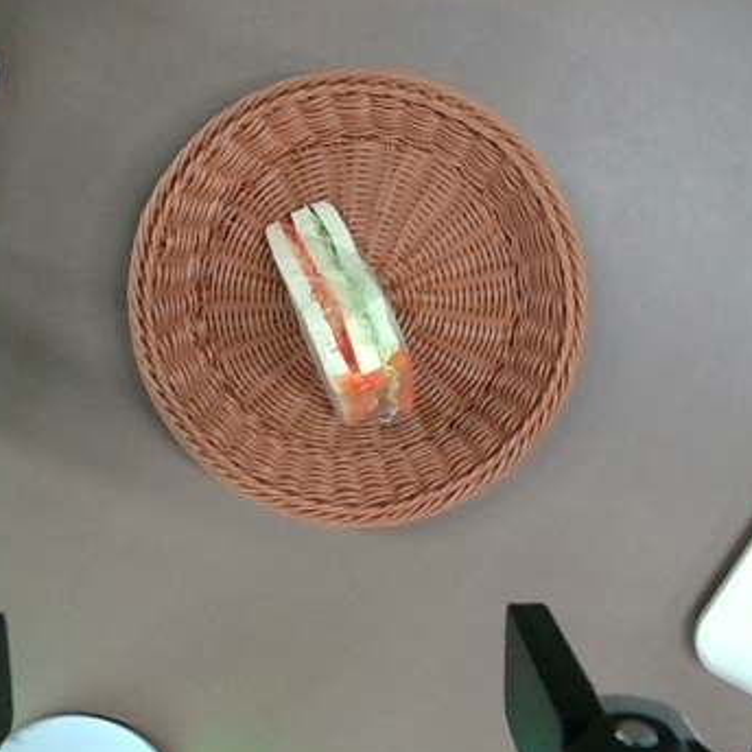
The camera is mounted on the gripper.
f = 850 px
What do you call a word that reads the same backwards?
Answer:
A palindrome
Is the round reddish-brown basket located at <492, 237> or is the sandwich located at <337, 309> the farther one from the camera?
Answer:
The round reddish-brown basket.
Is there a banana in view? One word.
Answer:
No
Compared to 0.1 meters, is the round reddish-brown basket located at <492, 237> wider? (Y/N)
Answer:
Y.
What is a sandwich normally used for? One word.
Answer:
Eating
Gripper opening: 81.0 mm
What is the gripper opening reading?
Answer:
81.0 mm
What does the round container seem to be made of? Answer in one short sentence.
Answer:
It seems to be made of woven wicker.
